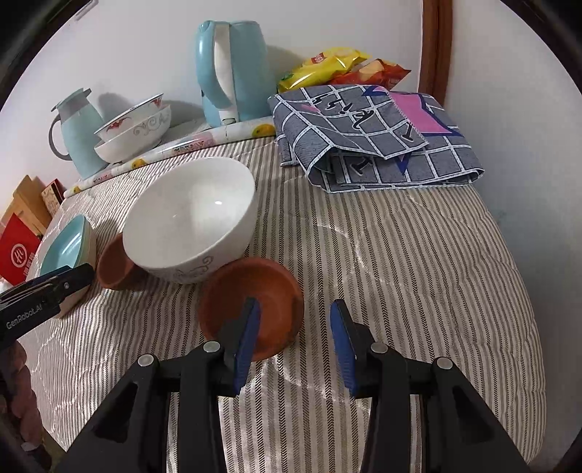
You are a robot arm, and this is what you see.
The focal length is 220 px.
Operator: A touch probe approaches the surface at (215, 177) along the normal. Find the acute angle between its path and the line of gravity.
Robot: approx. 56 deg
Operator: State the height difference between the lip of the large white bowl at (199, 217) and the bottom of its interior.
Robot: approx. 5 cm
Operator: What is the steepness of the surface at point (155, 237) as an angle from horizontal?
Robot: approx. 61 deg
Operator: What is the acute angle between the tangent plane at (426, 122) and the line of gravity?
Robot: approx. 65 deg
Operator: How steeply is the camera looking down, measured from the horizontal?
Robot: approx. 52 deg
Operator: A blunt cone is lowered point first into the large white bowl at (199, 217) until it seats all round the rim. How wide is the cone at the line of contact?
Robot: approx. 11 cm
